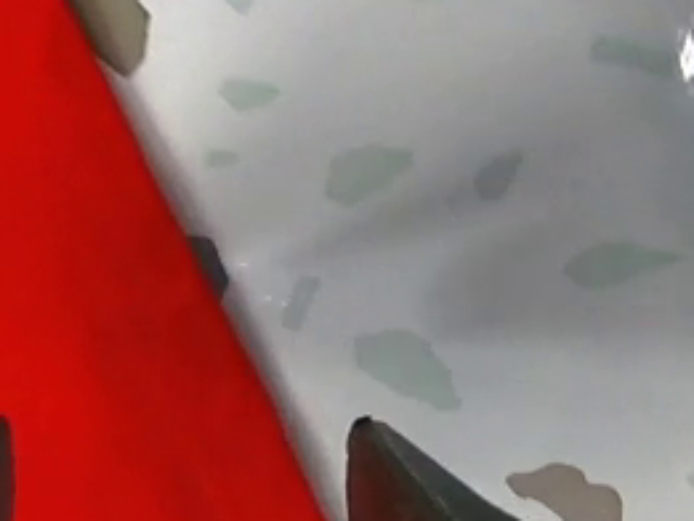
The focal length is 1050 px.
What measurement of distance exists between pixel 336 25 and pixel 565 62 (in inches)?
1.23

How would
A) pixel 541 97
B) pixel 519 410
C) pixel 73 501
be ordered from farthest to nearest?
1. pixel 73 501
2. pixel 519 410
3. pixel 541 97

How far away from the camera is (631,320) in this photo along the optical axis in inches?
6.40

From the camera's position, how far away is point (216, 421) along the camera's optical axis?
18.3 centimetres

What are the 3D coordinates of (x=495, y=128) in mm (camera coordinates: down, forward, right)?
(-18, 153, 20)

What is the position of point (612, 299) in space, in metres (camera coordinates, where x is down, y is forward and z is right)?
(0.006, 0.161, 0.038)

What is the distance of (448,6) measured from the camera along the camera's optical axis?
0.147 m

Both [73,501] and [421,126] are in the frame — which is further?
[73,501]

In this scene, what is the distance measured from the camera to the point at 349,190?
161 mm

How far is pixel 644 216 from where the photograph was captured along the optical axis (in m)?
0.155

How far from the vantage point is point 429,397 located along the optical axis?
17.4 centimetres

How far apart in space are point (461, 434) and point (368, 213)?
0.136 feet

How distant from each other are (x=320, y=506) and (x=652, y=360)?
0.062m

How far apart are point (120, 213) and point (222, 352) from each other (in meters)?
0.029

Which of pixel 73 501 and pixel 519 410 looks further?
pixel 73 501

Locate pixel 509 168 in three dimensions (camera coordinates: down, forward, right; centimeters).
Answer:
(-1.3, 15.6, 2.3)

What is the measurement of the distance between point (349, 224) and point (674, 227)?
1.81 inches

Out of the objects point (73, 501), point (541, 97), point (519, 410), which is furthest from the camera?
point (73, 501)

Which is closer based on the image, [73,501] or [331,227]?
[331,227]

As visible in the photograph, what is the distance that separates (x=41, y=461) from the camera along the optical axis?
0.635 feet

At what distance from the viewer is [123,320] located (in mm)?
177

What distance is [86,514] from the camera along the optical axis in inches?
7.78

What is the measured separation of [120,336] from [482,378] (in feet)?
0.201
